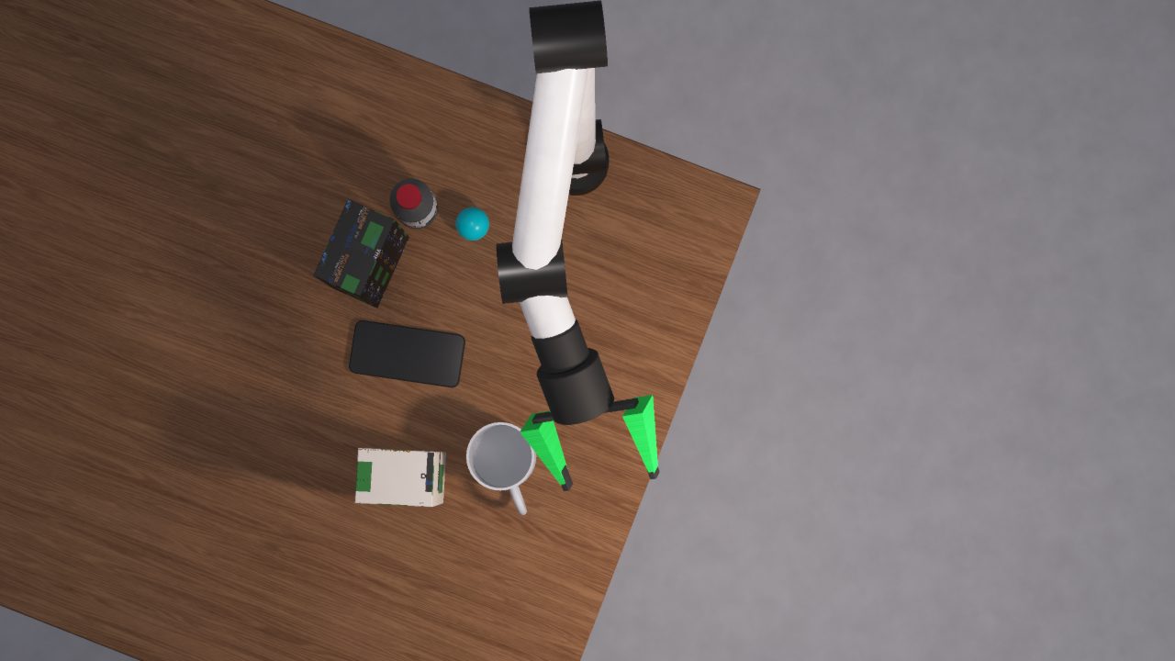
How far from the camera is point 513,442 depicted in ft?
7.678

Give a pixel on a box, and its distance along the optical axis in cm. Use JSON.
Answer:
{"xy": [362, 253], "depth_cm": 218.3}

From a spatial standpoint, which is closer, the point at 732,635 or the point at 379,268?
the point at 379,268

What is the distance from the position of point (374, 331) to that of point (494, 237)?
19.6 centimetres

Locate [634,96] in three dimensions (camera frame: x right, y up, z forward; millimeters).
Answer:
(81, 402, 3151)

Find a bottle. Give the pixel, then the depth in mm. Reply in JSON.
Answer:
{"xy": [413, 203], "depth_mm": 2252}

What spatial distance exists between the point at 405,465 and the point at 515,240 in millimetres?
380

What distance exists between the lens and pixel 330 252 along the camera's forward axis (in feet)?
7.162

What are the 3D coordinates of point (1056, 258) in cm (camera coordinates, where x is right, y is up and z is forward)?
(80.2, 12.3, 313.1)

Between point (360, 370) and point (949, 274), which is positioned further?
point (949, 274)

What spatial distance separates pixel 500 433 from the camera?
2.341 meters

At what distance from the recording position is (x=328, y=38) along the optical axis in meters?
2.380

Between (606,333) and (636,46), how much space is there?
0.945 metres

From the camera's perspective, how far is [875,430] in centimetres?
311.2

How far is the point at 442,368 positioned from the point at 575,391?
0.403 metres

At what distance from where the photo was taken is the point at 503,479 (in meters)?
2.337

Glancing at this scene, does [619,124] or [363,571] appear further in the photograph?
[619,124]

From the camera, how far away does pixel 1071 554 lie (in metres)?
3.097

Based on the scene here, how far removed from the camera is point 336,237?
2184 mm
